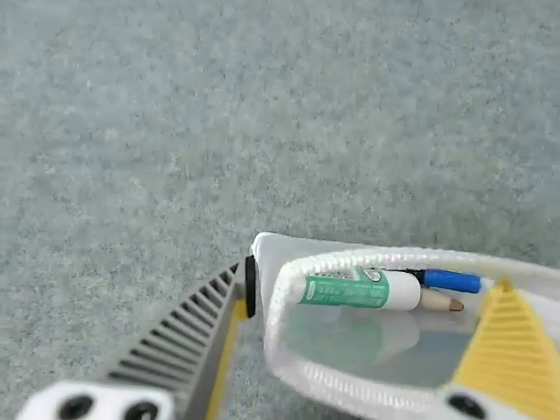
In the real scene, the point at (115,46) and the point at (140,208) are separated by 16.7 cm, point to point.
The point at (453,113) has a depth from the camera of 36.9 cm.
The estimated distance from the point at (504,184) to the point at (81,147) is 36.3 cm.
Comparing the point at (497,325) and the point at (504,184), the smaller distance from the camera belongs to the point at (497,325).
Relative to the camera, the point at (115,46) sits at a depth of 37.7 cm.
From the viewpoint of this photo, the point at (381,129) is 36.0 cm away.
